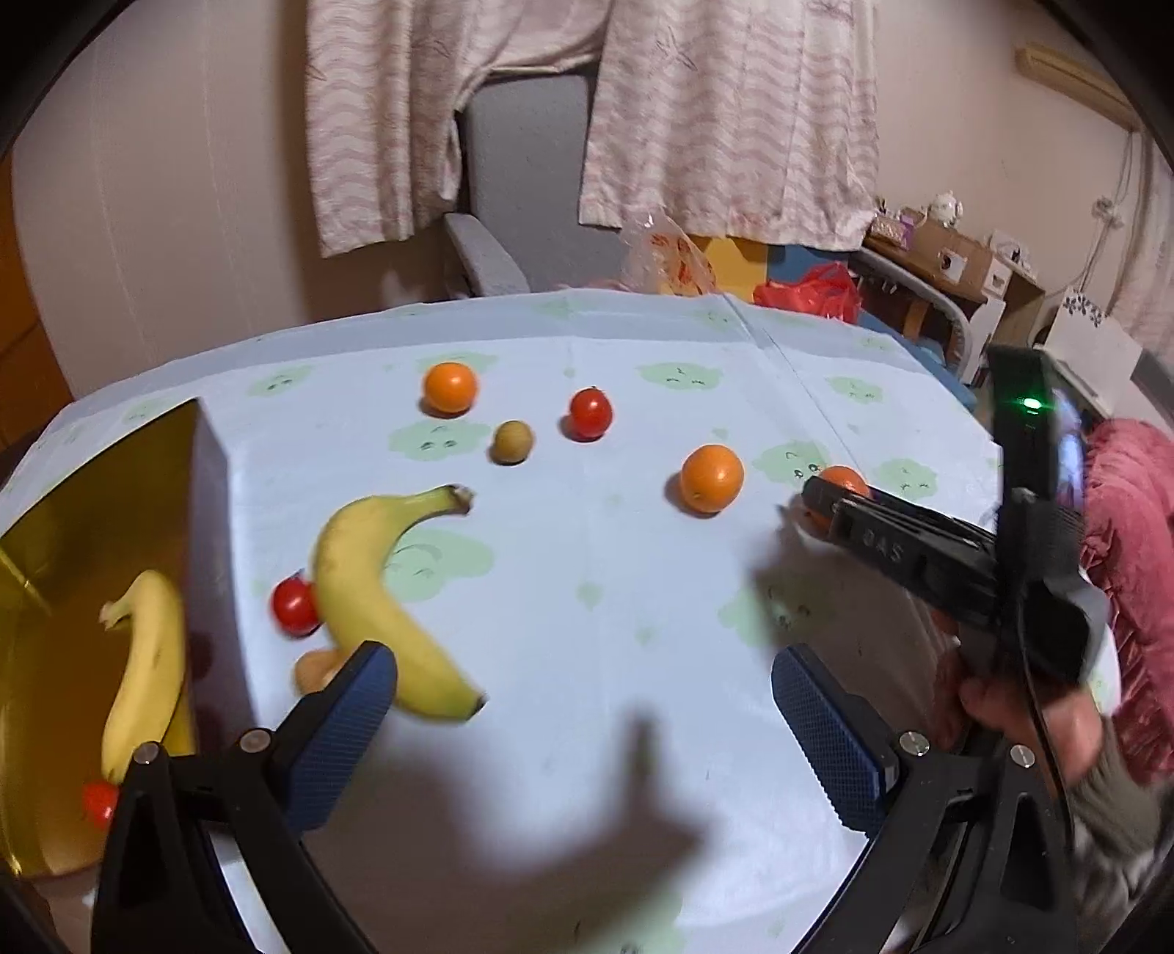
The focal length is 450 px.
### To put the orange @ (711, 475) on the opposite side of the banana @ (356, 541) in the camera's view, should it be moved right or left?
left

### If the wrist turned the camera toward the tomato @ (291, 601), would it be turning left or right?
left

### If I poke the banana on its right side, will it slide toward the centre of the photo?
no

